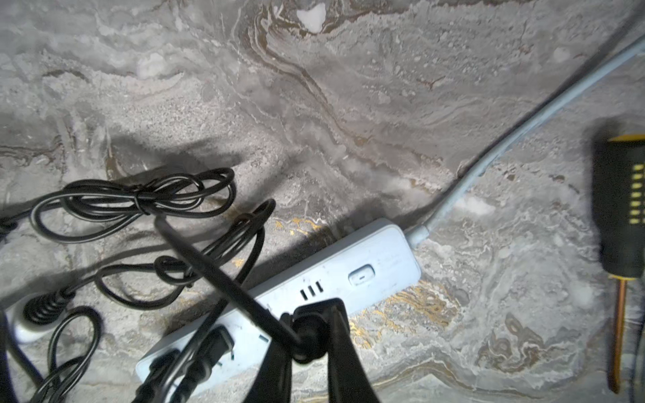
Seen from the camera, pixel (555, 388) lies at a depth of 190 mm.
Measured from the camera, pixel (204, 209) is 189 mm away.
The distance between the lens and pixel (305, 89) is 175 mm.
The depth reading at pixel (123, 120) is 184 mm.
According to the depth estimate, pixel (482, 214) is 177 mm from the camera.
